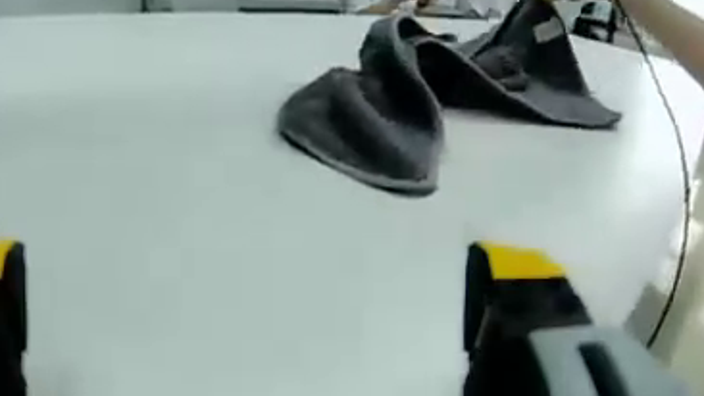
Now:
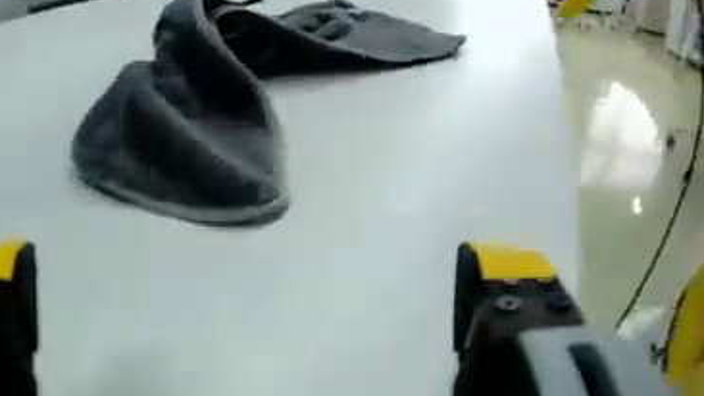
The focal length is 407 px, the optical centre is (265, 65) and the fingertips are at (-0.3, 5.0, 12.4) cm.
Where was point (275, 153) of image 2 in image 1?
[434, 152]
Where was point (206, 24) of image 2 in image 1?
[400, 42]
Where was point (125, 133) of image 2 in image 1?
[327, 109]
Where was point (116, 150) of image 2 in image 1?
[316, 119]
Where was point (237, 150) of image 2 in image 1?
[407, 142]
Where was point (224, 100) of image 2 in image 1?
[406, 107]
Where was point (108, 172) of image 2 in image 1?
[306, 133]
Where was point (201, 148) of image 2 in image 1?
[381, 134]
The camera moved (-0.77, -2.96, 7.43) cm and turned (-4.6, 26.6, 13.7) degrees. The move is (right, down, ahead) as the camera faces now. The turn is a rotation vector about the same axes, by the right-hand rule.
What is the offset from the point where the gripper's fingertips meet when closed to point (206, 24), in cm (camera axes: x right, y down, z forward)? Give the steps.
Same point in image 1: (400, 42)
Lens distortion: too large to triangulate
Depth ≈ 33.9 cm
Right of the camera = (x - centre x) * depth / focal length = (206 - 265) * 33.9 / 407 = -4.9 cm
Down from the camera = (y - centre y) * depth / focal length = (24 - 65) * 33.9 / 407 = -3.4 cm
Offset = (right, down, depth) - fingertips = (-4.9, -3.4, 33.9) - (-0.3, 5.0, 12.4) = (-4.6, -8.4, 21.5) cm
Between the fingers? no
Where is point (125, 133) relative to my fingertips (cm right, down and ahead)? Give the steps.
Same point in image 1: (327, 109)
Lens distortion: small
Without the rotation = (327, 109) rotated by (4.6, -26.6, -13.7) degrees = (140, 84)
Shift in y = 84 - 133 = -49 px
Pixels from centre = 84 - 65 = 19 px
Depth = (focal length * move down - pixels from centre * move ahead) / shift = (407 * (-2.96) - 19 * 7.43) / (-49) = (-1204.72 - 141.17) / (-49) = -1345.89 / (-49) = 27.5 cm
Right of the camera ≈ -10.0 cm
Down from the camera ≈ 4.8 cm
Offset = (right, down, depth) - fingertips = (-10.0, 4.8, 27.5) - (-0.3, 5.0, 12.4) = (-9.7, -0.2, 15.1) cm
Between the fingers? no
